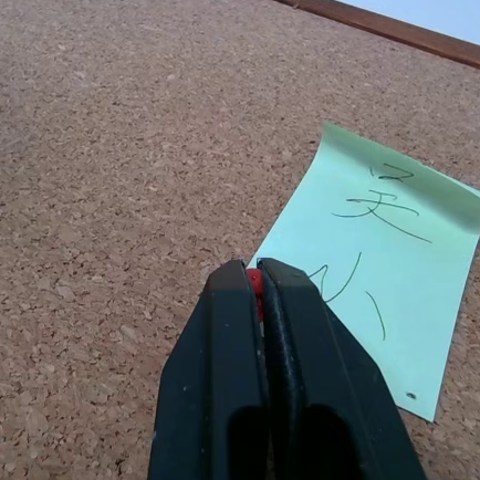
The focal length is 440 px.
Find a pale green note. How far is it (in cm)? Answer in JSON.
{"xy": [392, 226], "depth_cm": 12.6}
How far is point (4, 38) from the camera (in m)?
0.19
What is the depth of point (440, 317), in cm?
10.7
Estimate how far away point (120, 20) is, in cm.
21.0
